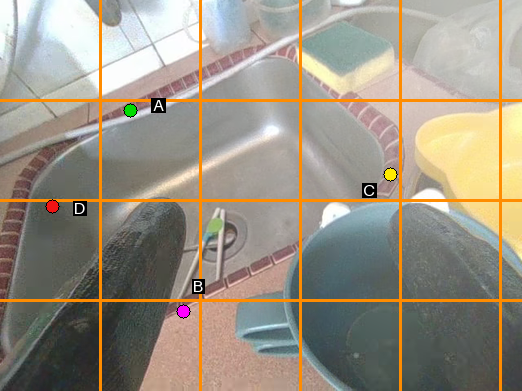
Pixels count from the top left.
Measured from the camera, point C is 265 millimeters away.
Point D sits 428 millimeters from the camera.
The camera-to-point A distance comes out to 457 millimeters.
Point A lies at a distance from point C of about 361 millimeters.
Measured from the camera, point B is 240 millimeters away.
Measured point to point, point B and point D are 296 millimeters apart.
